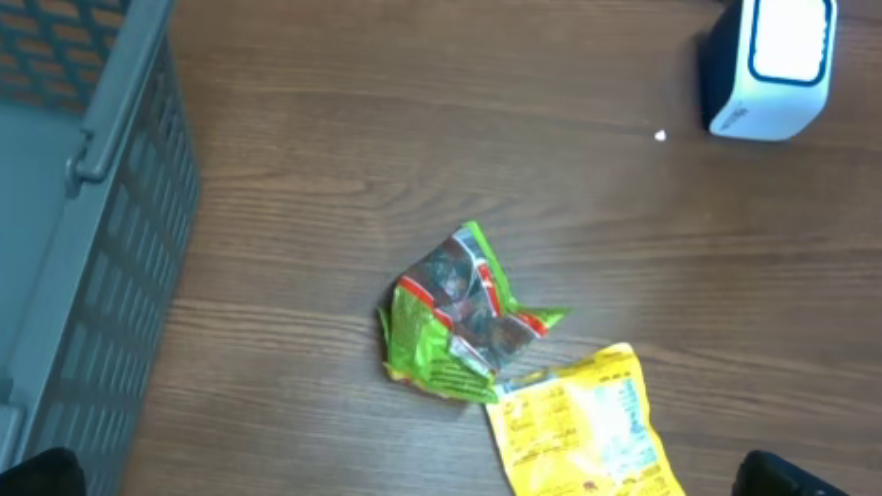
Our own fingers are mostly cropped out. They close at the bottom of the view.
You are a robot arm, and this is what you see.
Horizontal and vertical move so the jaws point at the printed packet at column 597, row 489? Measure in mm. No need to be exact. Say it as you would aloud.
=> Right one hundred fifty-three millimetres; down two hundred ninety-four millimetres
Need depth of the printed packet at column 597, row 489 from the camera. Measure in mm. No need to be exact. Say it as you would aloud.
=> Four hundred seventy-seven millimetres
